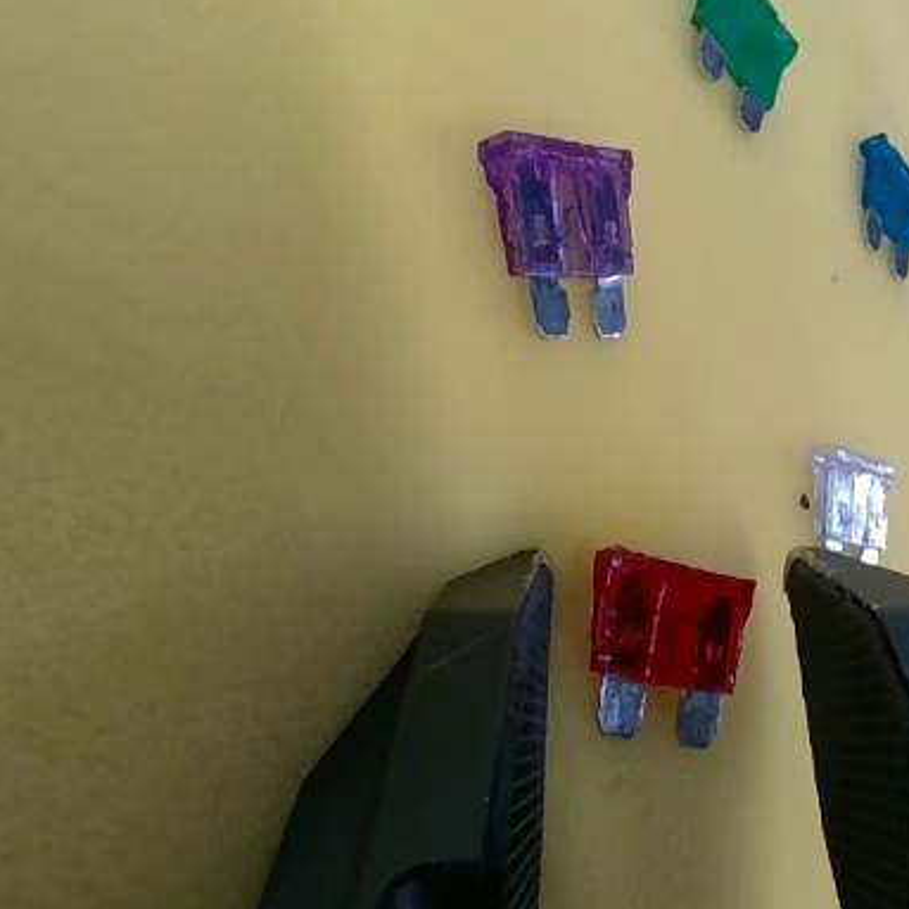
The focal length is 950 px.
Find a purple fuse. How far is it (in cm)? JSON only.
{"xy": [561, 191], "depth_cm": 10.0}
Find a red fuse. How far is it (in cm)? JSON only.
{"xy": [670, 620], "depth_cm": 10.0}
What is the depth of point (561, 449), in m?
0.100
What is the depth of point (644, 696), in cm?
9.9
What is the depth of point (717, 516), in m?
0.115
